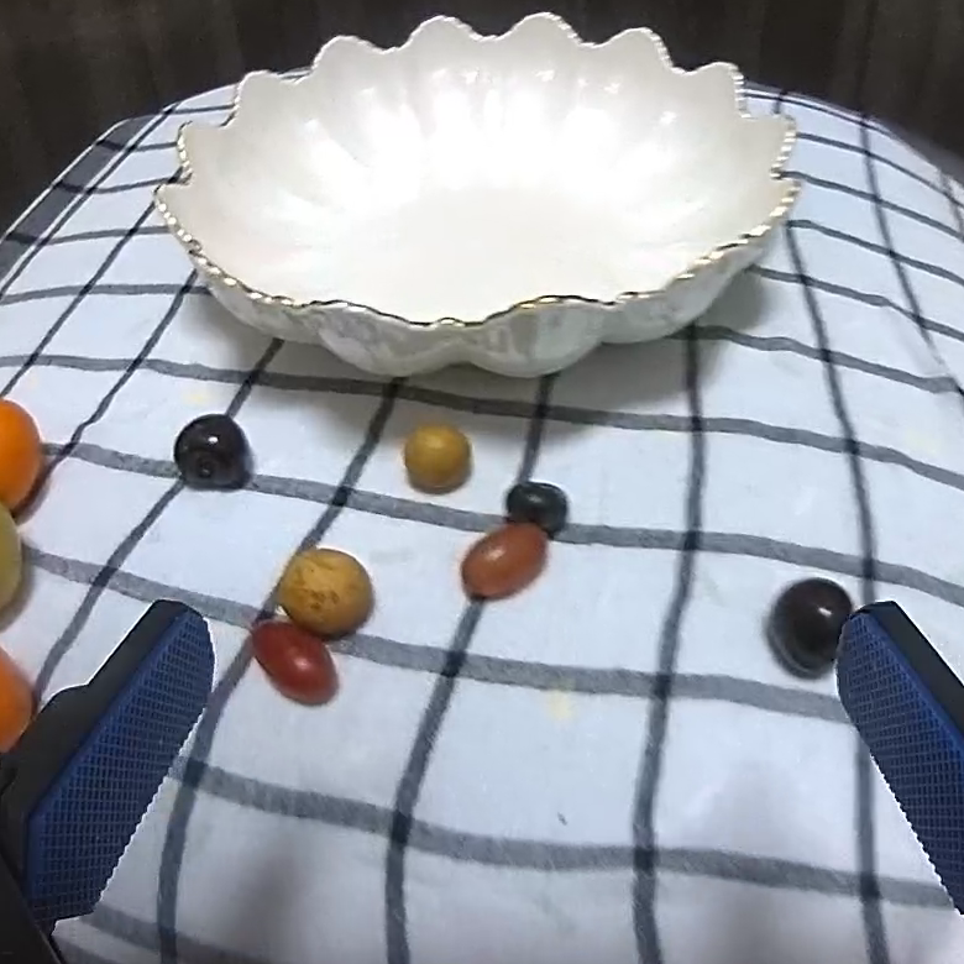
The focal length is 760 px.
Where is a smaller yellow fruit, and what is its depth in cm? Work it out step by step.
Pixel: (325, 588)
Endpoints: (285, 567), (368, 617)
Apparent span = sqrt((368 - 285)^2 + (617 - 567)^2) = 97 px
Physical span: about 2.8 cm
Depth = focal length * physical span / apparent span = 760 * 2.8 / 97 = 21.9 cm
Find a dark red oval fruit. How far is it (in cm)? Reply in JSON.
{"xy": [291, 656], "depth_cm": 20.0}
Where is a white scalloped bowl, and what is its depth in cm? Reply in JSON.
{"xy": [517, 198], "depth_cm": 39.3}
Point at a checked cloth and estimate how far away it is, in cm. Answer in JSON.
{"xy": [572, 868], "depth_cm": 16.6}
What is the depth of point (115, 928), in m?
0.143
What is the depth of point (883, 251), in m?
0.361
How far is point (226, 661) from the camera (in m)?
0.210
